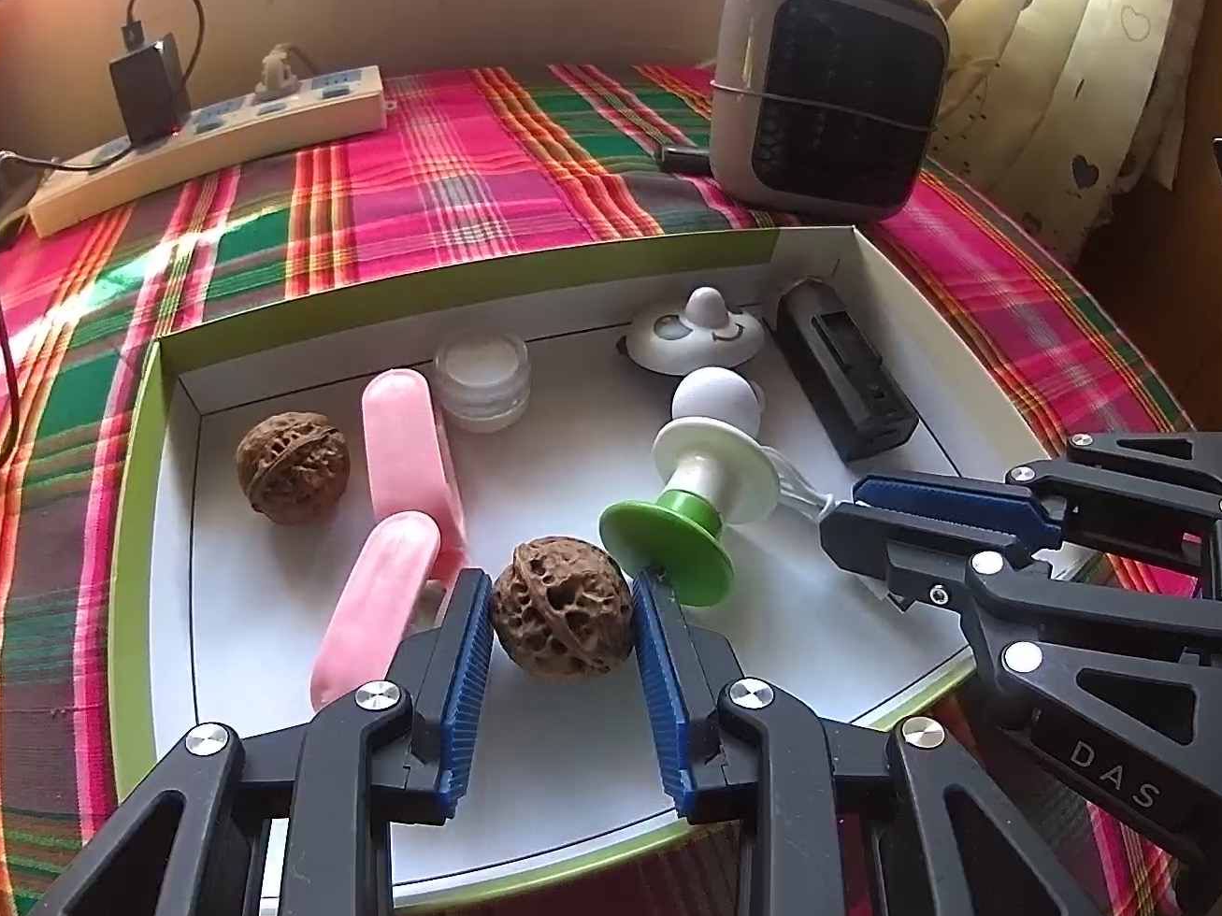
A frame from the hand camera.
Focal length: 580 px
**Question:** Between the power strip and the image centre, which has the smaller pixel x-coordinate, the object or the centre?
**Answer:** The object.

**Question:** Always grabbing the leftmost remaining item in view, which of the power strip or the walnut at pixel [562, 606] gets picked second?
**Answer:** The walnut.

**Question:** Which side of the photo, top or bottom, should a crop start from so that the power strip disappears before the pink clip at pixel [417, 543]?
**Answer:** Top.

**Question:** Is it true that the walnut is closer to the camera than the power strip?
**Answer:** Yes.

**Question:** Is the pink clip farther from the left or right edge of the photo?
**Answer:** Right.

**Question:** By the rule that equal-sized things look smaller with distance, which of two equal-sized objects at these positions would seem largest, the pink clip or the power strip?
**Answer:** The pink clip.

